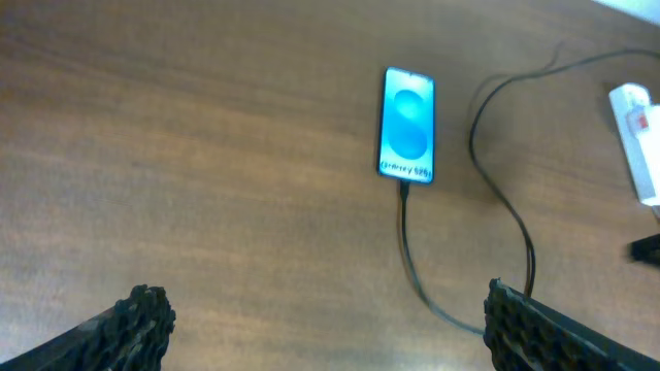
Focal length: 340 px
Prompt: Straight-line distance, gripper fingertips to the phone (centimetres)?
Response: 35.3

